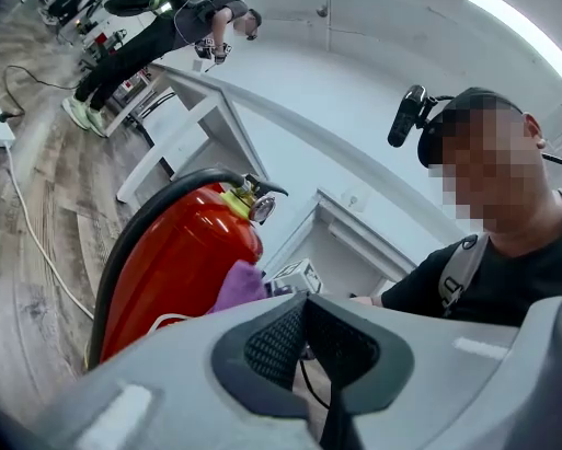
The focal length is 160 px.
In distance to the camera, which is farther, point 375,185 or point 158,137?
point 158,137

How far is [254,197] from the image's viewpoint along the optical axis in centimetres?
18.6

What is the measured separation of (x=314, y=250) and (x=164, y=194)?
1.279 m

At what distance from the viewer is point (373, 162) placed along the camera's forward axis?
4.279 feet

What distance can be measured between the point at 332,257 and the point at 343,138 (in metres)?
1.115

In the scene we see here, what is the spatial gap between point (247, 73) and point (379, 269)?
2870 mm

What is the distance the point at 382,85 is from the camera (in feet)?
4.763

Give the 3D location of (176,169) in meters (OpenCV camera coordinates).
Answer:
(-1.287, -0.660, 1.831)

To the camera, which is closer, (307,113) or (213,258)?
(213,258)

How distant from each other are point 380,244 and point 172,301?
0.831 meters

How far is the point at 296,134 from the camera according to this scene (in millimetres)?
1616

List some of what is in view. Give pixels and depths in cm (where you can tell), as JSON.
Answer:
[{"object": "extinguisher", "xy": [175, 265], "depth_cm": 13.5}, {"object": "cloth", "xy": [242, 285]}]

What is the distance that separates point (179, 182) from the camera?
11.4 centimetres

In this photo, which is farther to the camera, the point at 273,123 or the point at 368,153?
the point at 273,123

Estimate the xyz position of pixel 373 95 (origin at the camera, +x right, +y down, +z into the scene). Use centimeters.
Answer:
(104.8, -153.2, 144.1)

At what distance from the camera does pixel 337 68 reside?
1631 millimetres

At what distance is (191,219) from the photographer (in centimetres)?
13.7

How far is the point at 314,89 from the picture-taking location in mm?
1588
